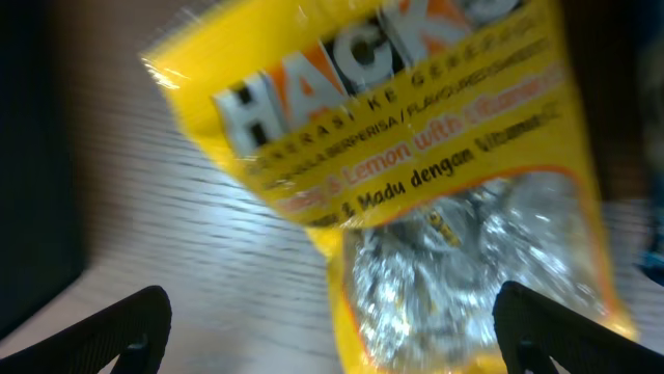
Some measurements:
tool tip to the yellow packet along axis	0.8 in
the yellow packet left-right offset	0.6 in right
